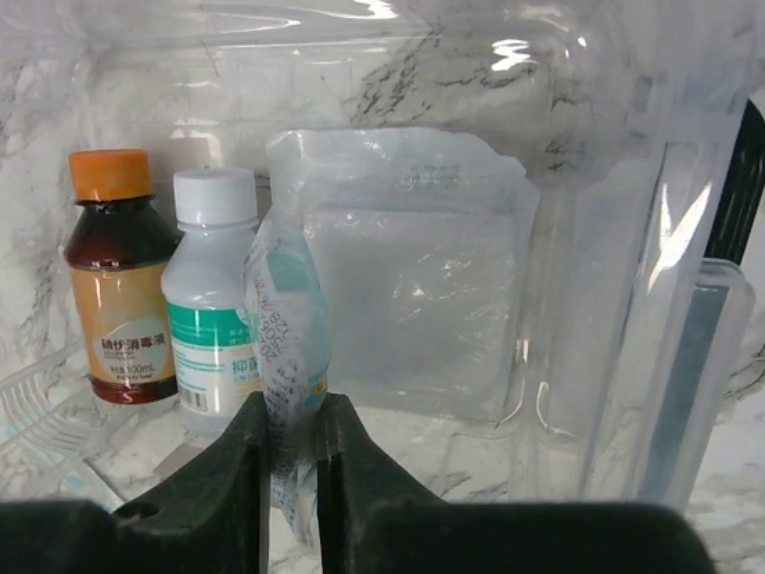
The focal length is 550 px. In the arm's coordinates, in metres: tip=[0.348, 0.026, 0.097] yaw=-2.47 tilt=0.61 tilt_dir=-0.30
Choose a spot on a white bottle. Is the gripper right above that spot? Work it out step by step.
White bottle: at (203, 280)
Going straight down, the gripper lands at: (379, 308)
Gap right in the picture: about -0.053 m
Gap up in the picture: about 0.019 m
Picture right, in the arm's axes = (cos(yaw), sin(yaw)) = (cos(-2.47), sin(-2.47)) = (-0.783, -0.622)
Picture up, in the arm's axes = (-sin(yaw), cos(yaw)) = (0.622, -0.783)
Move = gap right * picture right + gap up * picture up = -0.053 * (-0.783, -0.622) + 0.019 * (0.622, -0.783) = (0.053, 0.018) m
Goal = tip + move = (0.348, 0.026) + (0.053, 0.018) = (0.401, 0.044) m
Distance to move = sqrt(0.053^2 + 0.018^2) = 0.056 m
Lined up (within 0.02 m)? 0.056 >= 0.02, so no
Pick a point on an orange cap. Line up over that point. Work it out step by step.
Orange cap: at (104, 174)
Going straight down, the gripper lands at: (379, 308)
Gap right in the picture: about -0.094 m
Gap up in the picture: about 0.053 m
Picture right, in the arm's axes = (cos(yaw), sin(yaw)) = (cos(-2.47), sin(-2.47)) = (-0.783, -0.622)
Picture up, in the arm's axes = (-sin(yaw), cos(yaw)) = (0.622, -0.783)
Move = gap right * picture right + gap up * picture up = -0.094 * (-0.783, -0.622) + 0.053 * (0.622, -0.783) = (0.107, 0.017) m
Goal = tip + move = (0.348, 0.026) + (0.107, 0.017) = (0.455, 0.043) m
Distance to move = sqrt(0.107^2 + 0.017^2) = 0.108 m
Already lined up (within 0.02 m)? 0.108 >= 0.02, so no
